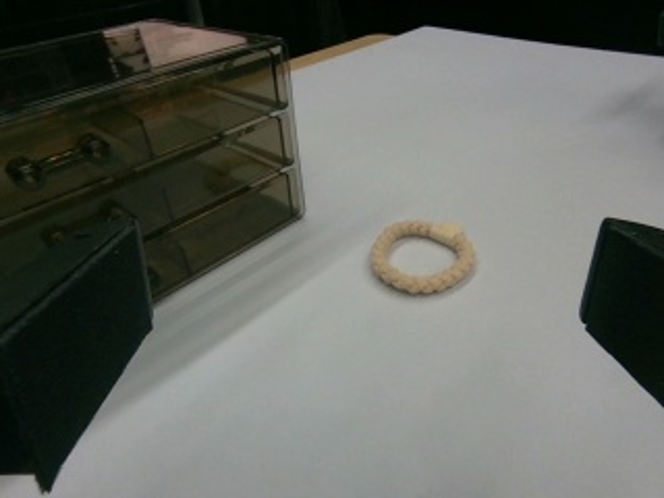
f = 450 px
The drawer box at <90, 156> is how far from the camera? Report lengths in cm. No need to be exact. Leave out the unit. 18
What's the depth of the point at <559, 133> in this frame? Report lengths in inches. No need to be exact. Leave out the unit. 14
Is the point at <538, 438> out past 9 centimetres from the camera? yep
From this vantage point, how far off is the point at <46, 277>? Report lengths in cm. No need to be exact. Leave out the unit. 7
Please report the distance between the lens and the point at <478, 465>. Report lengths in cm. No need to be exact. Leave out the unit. 15
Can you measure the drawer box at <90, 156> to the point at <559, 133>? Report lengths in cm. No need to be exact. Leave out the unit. 34
